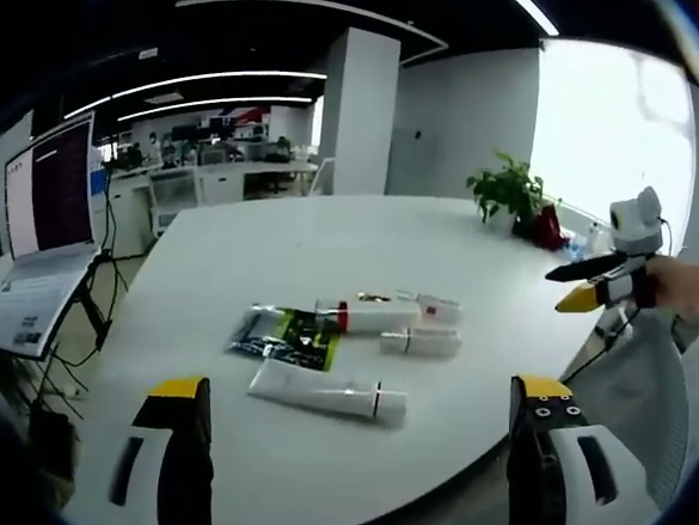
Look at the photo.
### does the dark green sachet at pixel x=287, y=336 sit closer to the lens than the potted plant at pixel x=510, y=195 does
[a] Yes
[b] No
[a]

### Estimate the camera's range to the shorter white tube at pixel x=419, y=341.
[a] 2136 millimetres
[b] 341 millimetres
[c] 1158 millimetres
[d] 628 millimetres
[b]

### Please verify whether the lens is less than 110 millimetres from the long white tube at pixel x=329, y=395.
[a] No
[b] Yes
[a]

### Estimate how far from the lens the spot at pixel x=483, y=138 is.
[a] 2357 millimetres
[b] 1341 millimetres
[a]

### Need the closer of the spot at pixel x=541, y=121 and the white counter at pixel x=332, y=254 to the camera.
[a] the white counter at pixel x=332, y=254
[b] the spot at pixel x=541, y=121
[a]

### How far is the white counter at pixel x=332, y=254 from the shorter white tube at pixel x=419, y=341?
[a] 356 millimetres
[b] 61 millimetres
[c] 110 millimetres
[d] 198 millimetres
[a]

